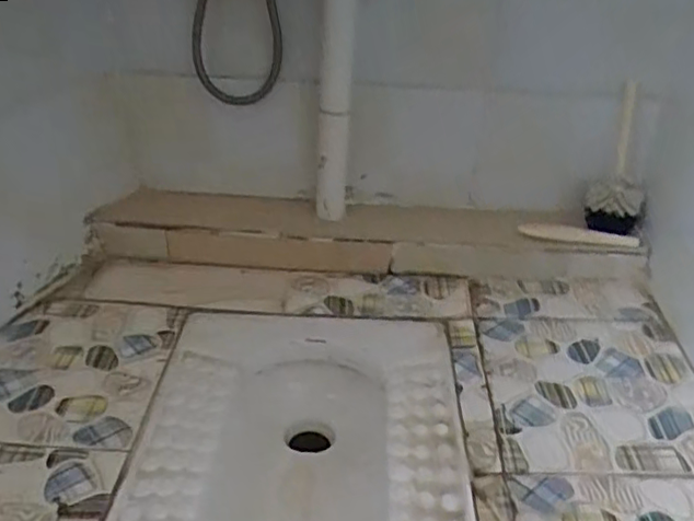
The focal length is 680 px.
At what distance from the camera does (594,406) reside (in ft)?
3.041

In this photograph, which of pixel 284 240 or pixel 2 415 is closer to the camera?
pixel 2 415

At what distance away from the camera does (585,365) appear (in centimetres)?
100.4

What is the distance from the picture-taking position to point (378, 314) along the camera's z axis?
1.114 m

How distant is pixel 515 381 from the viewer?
0.974 metres

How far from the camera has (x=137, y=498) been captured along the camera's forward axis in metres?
0.752

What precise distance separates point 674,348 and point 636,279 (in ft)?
0.668

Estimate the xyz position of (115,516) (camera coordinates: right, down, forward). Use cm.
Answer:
(-24.7, 27.2, 73.0)

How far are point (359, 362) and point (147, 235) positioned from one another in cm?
41.0

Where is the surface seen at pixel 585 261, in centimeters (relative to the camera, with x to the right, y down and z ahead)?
(42.4, 0.1, 122.0)

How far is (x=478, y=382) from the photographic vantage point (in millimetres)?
975

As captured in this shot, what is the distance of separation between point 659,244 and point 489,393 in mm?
491

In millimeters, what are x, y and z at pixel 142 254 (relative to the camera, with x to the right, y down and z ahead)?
(-344, -10, 1154)

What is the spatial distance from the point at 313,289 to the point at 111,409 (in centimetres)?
40.3

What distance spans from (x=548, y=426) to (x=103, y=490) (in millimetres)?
555

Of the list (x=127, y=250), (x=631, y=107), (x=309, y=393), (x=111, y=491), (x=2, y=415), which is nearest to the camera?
(x=111, y=491)

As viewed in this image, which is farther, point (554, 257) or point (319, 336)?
point (554, 257)

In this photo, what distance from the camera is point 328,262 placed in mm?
1195

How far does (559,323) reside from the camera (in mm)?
1101

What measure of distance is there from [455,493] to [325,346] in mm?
331

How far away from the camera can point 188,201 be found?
120.1 cm

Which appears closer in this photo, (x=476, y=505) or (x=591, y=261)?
(x=476, y=505)

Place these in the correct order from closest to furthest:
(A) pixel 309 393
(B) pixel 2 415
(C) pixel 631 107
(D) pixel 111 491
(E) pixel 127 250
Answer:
1. (D) pixel 111 491
2. (B) pixel 2 415
3. (A) pixel 309 393
4. (E) pixel 127 250
5. (C) pixel 631 107
